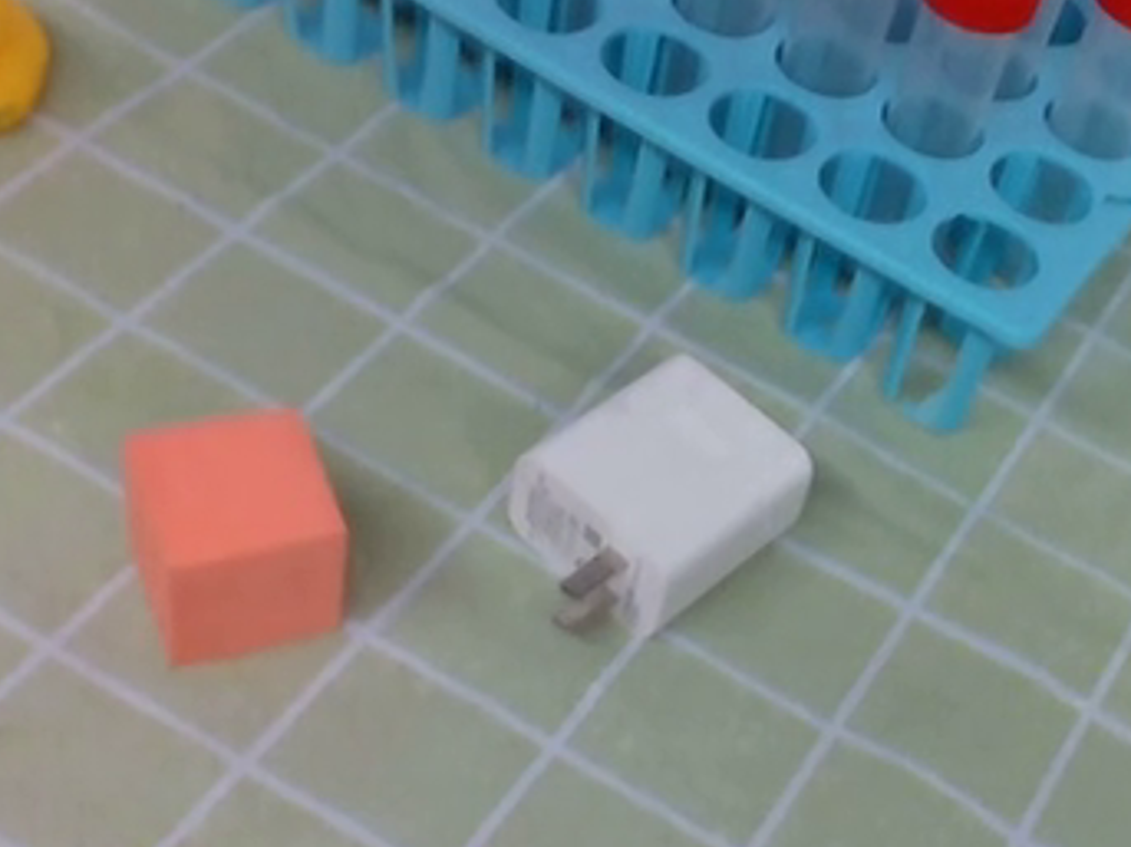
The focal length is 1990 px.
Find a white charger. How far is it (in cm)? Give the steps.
Location: (671, 486)
Opposite edges: (551, 572), (762, 414)
Apparent span = sqrt((762 - 551)**2 + (572 - 414)**2) = 264 px
True span ~ 5.9 cm
Depth = focal length * true span / apparent span = 1990 * 5.9 / 264 = 44.5 cm
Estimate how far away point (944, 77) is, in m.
0.479
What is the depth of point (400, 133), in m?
0.521
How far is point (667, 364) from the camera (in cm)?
45.6
